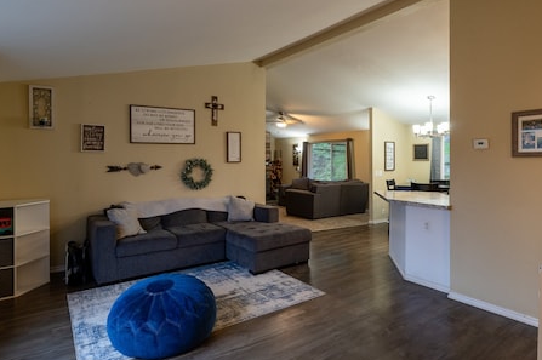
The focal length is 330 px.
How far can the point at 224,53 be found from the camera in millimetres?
4675

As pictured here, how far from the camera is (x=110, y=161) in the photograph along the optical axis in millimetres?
4452

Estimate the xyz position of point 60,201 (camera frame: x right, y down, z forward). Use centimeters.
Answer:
(-266, 27, 410)

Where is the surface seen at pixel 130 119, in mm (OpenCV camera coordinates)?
(-1980, -858, 4545)

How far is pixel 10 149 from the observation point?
3.77 metres

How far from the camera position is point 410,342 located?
8.48ft

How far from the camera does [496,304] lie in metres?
3.08

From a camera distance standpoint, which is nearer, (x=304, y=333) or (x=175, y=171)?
(x=304, y=333)

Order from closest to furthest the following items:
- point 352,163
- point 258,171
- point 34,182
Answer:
point 34,182 → point 258,171 → point 352,163

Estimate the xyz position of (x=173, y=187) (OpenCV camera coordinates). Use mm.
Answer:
(-1484, 103, 4987)

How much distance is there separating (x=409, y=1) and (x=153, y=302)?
3.88m

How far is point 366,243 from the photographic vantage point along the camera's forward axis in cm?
565

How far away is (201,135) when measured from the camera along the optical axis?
5.21 metres

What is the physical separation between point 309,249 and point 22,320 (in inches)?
134

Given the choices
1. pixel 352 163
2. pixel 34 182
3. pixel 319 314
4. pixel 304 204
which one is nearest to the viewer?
pixel 319 314

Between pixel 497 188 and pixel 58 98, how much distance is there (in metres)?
4.97

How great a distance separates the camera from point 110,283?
3684mm

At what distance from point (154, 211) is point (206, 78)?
2249 mm

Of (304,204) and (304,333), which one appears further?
(304,204)

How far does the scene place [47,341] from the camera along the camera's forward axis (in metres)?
2.53

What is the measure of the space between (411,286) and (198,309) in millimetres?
2447

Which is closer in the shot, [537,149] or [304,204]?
[537,149]

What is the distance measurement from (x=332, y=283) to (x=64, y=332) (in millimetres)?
2621
